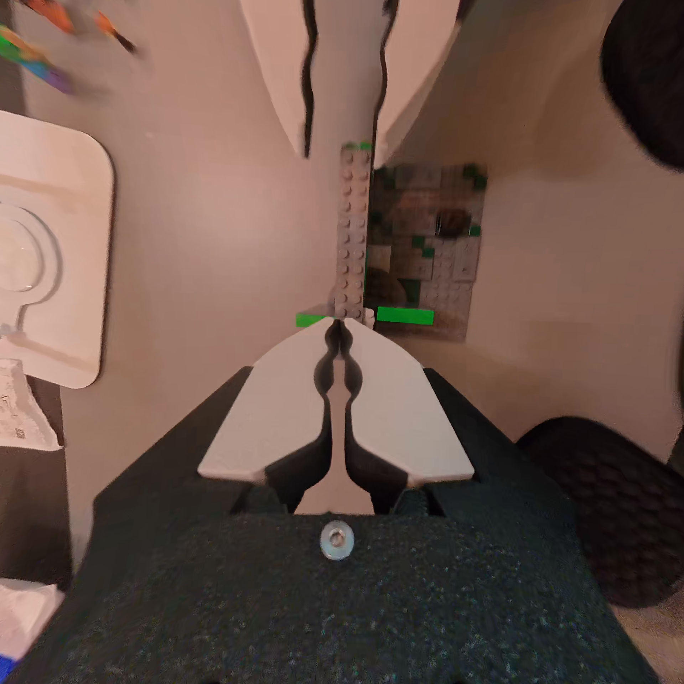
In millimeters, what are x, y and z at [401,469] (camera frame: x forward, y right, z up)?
(65, 13, -29)

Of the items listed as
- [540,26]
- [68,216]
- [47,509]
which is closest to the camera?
[540,26]

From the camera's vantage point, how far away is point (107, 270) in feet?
0.845

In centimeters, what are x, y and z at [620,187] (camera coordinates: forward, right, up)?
(20.2, 19.6, 10.9)

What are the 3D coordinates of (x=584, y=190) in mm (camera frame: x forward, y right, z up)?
(205, 174, 108)

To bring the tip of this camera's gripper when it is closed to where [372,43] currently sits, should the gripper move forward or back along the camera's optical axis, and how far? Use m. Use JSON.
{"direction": "forward", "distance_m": 0.056}

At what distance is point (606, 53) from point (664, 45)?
2.7 centimetres

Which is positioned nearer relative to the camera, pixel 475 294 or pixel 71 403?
pixel 475 294

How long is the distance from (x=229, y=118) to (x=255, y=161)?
0.036 m

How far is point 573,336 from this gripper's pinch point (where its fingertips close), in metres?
0.202

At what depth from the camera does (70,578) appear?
1.119 feet

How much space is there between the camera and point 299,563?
0.046 m

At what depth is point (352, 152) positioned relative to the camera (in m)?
0.150

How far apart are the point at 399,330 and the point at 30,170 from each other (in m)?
0.338

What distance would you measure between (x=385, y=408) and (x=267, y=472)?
35 mm

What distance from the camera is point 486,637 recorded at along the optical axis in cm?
3.9

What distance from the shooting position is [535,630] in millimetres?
40

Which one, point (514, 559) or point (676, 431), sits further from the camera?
point (676, 431)

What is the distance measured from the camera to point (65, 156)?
0.236 m

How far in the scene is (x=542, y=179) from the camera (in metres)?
0.207

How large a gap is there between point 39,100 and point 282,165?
207 millimetres

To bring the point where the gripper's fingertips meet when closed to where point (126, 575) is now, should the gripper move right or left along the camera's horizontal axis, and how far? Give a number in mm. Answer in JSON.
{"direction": "left", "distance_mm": 34}

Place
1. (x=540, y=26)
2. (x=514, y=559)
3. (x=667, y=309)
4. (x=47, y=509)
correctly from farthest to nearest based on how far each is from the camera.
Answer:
1. (x=47, y=509)
2. (x=667, y=309)
3. (x=540, y=26)
4. (x=514, y=559)

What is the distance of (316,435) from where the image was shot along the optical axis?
0.072 meters

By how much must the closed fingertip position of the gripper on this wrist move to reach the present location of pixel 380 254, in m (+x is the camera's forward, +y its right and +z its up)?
(0.080, 0.031, 0.059)

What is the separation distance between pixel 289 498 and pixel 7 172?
370mm

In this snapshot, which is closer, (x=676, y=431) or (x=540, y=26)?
(x=540, y=26)
